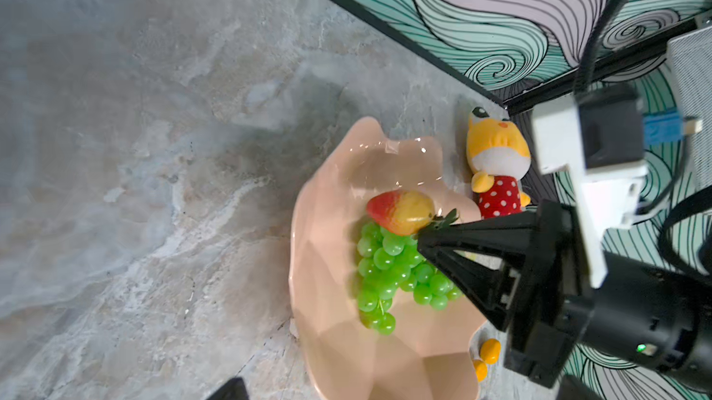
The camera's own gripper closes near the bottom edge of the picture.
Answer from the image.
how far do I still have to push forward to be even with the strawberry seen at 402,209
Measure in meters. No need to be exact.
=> about 0.14 meters
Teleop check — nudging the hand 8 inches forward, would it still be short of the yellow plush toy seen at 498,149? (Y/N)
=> Y
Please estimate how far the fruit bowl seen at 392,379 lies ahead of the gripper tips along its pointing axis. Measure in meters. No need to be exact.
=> about 0.13 meters
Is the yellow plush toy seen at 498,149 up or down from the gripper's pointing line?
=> down
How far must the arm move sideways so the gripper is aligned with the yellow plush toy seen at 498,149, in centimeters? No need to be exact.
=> 14 centimeters right
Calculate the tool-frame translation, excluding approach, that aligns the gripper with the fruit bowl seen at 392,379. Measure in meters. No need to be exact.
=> 0.01 meters left / 0.16 meters down
